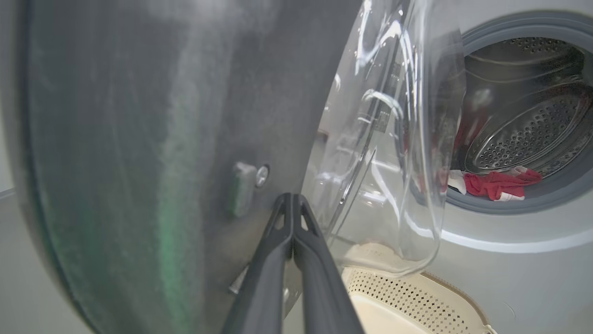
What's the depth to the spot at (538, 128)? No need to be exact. 39 cm
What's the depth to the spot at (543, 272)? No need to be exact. 41 cm
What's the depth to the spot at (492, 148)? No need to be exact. 44 cm
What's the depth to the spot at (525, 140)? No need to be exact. 41 cm
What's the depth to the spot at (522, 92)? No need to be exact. 38 cm
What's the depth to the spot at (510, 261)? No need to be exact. 43 cm
